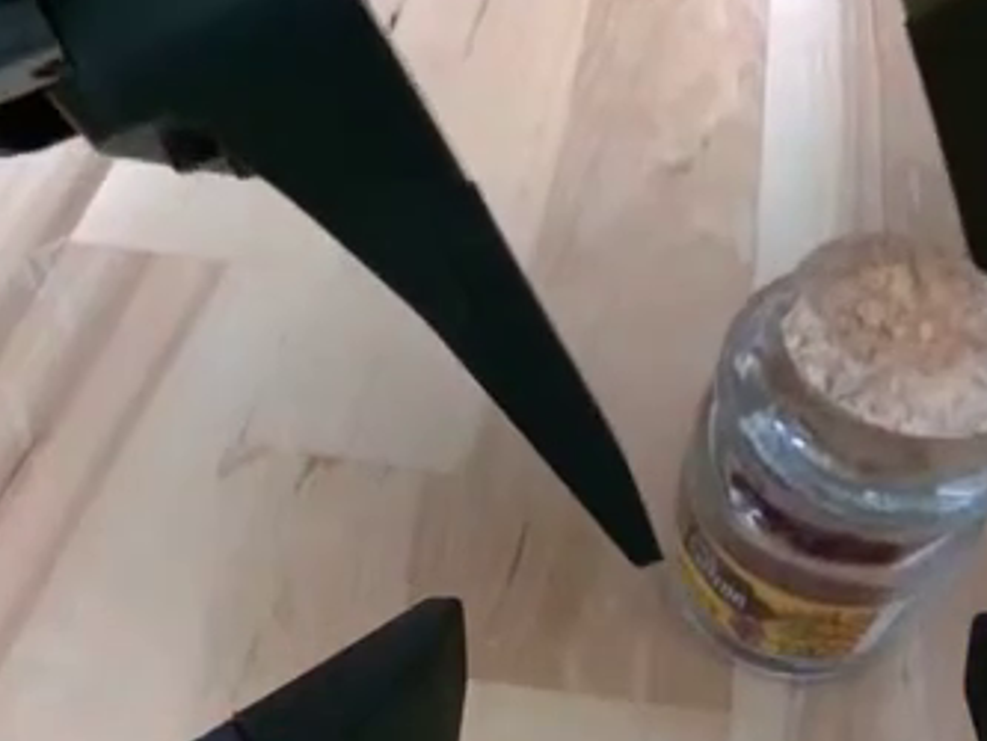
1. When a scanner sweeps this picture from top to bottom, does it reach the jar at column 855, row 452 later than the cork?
yes
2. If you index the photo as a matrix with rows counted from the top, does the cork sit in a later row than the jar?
no
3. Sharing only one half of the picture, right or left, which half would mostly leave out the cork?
left
